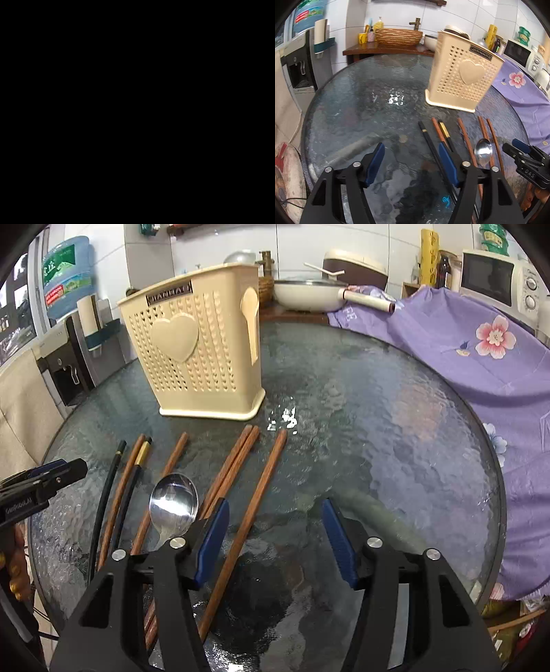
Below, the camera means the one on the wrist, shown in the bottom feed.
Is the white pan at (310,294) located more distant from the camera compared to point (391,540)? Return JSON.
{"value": true}
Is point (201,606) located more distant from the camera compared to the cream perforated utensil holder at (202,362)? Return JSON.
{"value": false}
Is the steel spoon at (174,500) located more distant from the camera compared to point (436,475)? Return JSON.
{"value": false}
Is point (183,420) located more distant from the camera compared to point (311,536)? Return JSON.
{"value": true}
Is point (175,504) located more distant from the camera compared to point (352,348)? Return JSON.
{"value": false}
